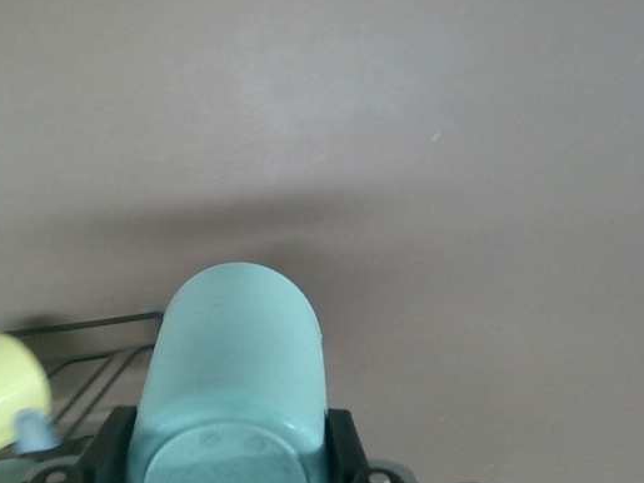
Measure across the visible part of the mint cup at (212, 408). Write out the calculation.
True span ~ 5.5 cm
Edges: (139, 408), (325, 408)
Apparent span = 325 - 139 = 186 px
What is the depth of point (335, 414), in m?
0.147
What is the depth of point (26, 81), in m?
0.367
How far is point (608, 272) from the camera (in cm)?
38.8
